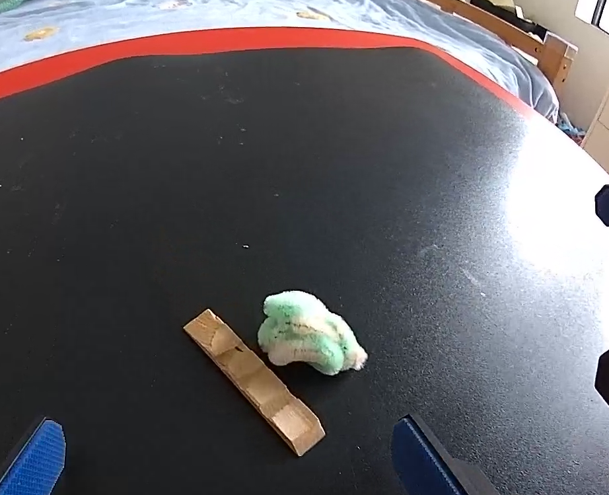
- Assess if the bed near [197, 6] is at a larger distance from the camera than the point at [543, 482]. True or false?
- True
- Farther one, the point at [92, 39] or the point at [123, 89]?
- The point at [92, 39]
- What's the camera's distance to the point at [148, 275]?
- 149 mm
- what is distance of the point at [64, 283] to the camera
- 139 mm
- depth of the point at [12, 51]
- 501 mm
